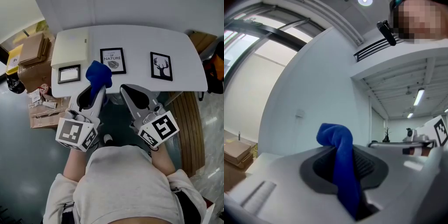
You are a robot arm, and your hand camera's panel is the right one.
Of the surface at [285, 112] and the surface at [324, 104], the camera is closer to the surface at [285, 112].
The estimated depth of the surface at [385, 111] from the camera is 3.51 m.
The distance from the surface at [301, 151] to the surface at [387, 114] is 5.44 m.
The camera depth at the surface at [356, 58] is 1.86 m.
Looking at the surface at [301, 151] and the surface at [387, 114], what sits nearer the lens is the surface at [301, 151].
Relative to the camera, the surface at [355, 97] sits at a depth of 1.50 m.
The straight-line distance between the surface at [356, 58] and the surface at [324, 104] is 2.21 m.
